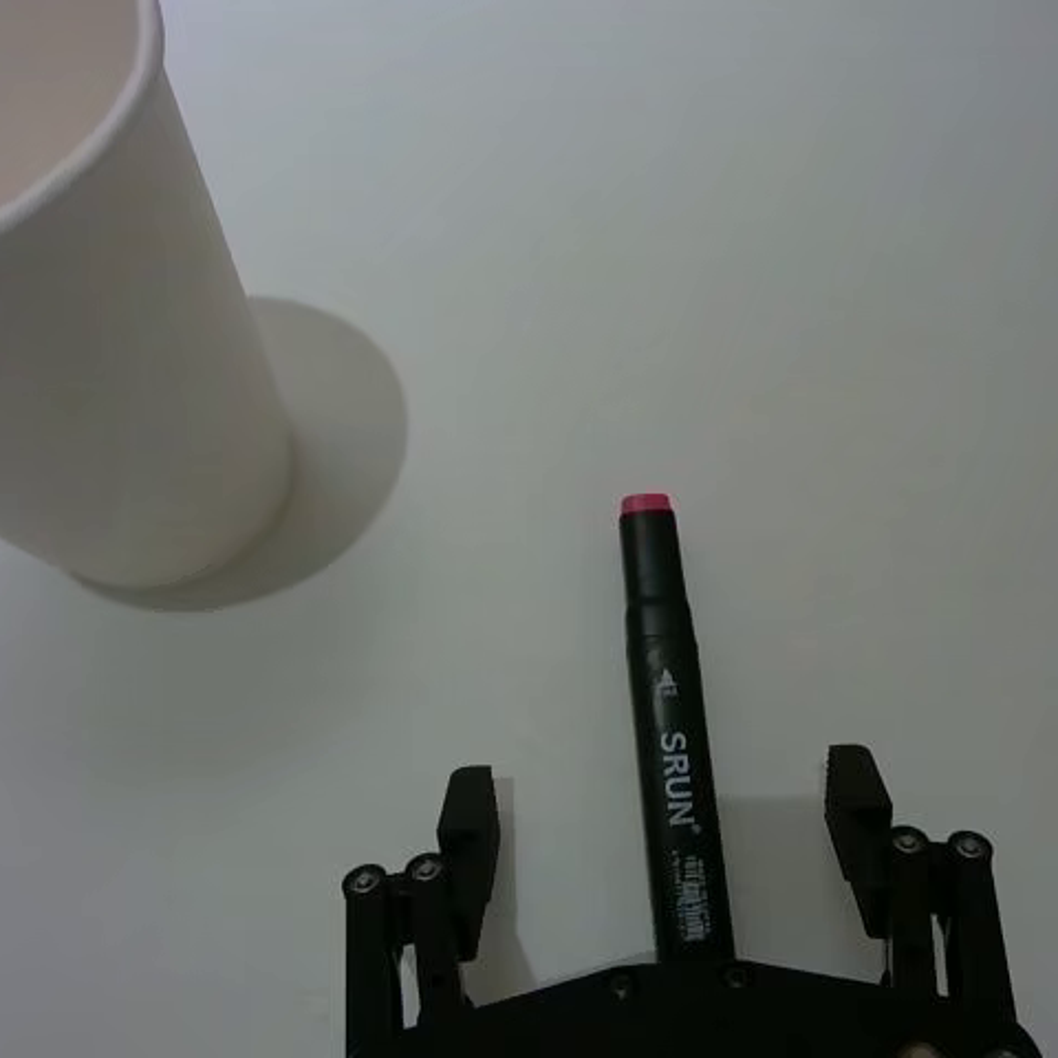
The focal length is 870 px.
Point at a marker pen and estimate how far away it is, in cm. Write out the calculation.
Position in the image: (693, 924)
Edges: (636, 731), (704, 724)
Size in the image = sqrt((704 - 636)^2 + (731 - 724)^2) = 68 px
Real size ≈ 1.4 cm
Depth = focal length * real size / size in the image = 870 * 1.4 / 68 = 17.9 cm
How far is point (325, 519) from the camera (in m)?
0.23
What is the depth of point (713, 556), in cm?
22.4
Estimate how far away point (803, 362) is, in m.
0.24
